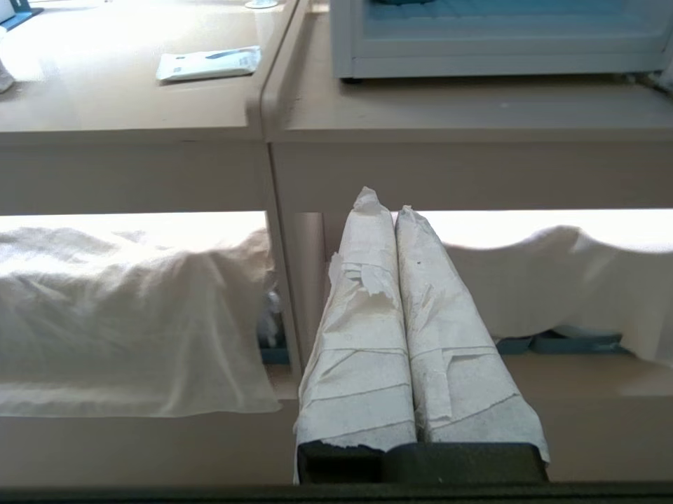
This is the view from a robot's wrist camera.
At what distance from the camera does the spot at pixel [233, 367] appear in mm? About 758 millimeters
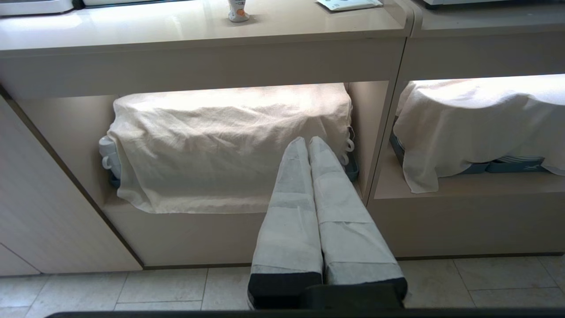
At what distance from the camera does the spot at pixel [51, 54] appear in mm? About 537 millimeters
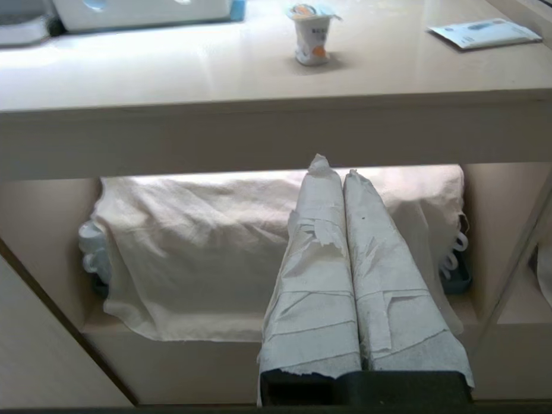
At what distance from the camera does the cup at [311, 37] appear in mm? About 464 millimeters
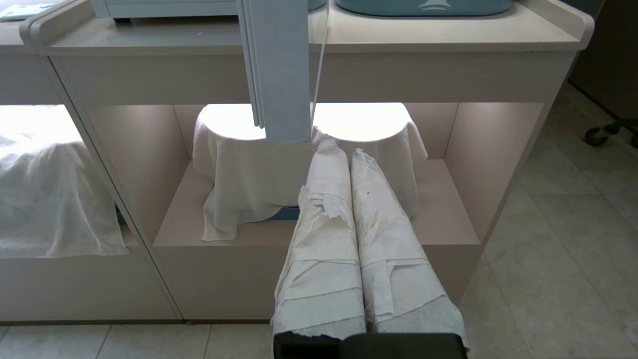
At what distance from the camera does the door at [277, 64] appear in mm? About 256 millimeters
